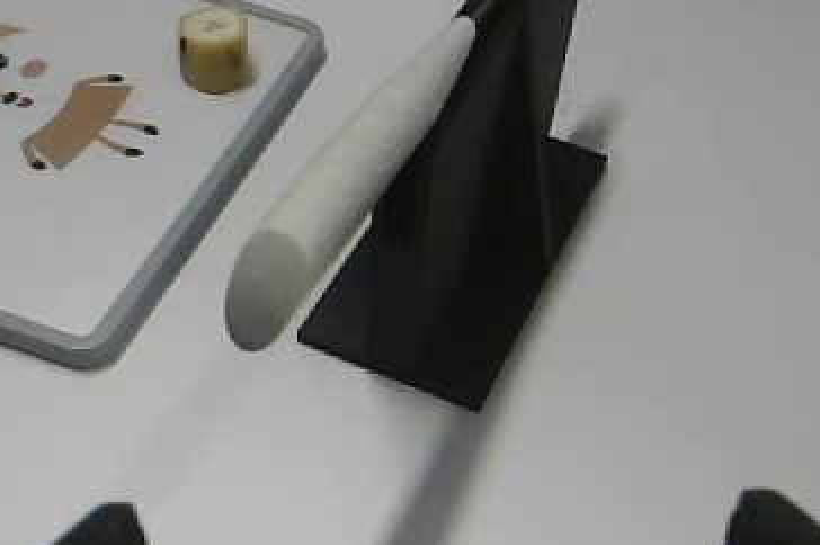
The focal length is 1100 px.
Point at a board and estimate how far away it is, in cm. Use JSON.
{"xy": [7, 172], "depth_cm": 45.7}
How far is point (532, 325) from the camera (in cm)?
44.0
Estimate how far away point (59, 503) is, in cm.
37.6
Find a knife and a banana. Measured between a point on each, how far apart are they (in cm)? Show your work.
Knife: at (327, 199), depth ~ 27.0 cm
Banana: at (217, 30), depth ~ 48.9 cm
Difference in the image plane ~ 12.8 cm
Depth difference = 48.9 - 27.0 = 21.9 cm
Distance = sqrt(difference in the image plane**2 + depth difference**2) = sqrt(12.8**2 + 21.9**2) = 25.4 cm
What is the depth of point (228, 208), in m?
0.47
